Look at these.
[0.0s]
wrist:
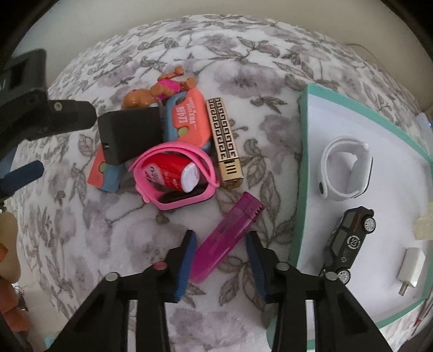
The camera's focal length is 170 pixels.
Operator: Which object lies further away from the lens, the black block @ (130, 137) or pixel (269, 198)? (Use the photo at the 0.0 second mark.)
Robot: pixel (269, 198)
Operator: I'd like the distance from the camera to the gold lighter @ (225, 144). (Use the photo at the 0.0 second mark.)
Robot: 12.5cm
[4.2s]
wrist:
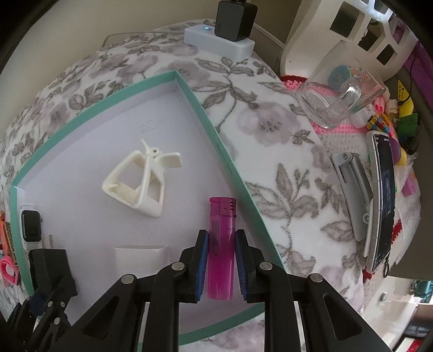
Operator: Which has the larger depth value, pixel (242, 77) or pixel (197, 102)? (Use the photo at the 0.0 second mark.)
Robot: pixel (242, 77)
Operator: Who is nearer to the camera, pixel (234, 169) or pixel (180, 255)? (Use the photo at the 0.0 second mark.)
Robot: pixel (180, 255)
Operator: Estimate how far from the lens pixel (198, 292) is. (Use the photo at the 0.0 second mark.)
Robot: 12.0cm
